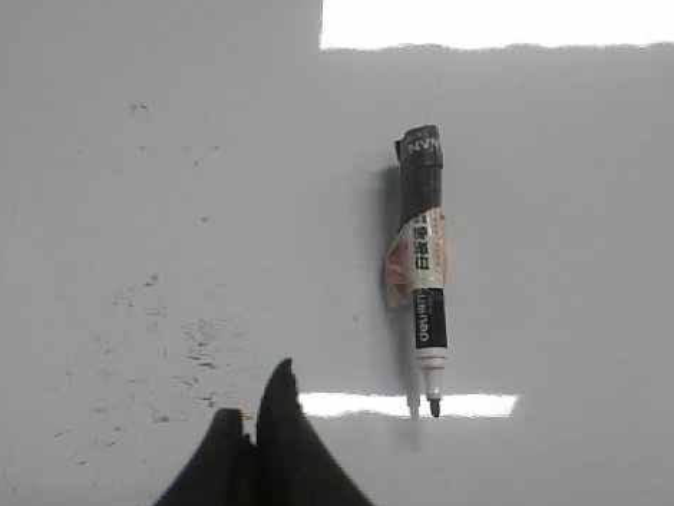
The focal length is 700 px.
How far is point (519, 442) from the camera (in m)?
0.335
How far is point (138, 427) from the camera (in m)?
0.331
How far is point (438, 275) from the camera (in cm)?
32.7
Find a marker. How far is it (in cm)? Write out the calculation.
Position in the image: (415, 264)
Endpoints: (413, 129), (417, 367)
Size in the image = sqrt((417 - 413)**2 + (367 - 129)**2) = 238 px
Real size ~ 11.4 cm
Depth = focal length * real size / size in the image = 700 * 11.4 / 238 = 33.5 cm
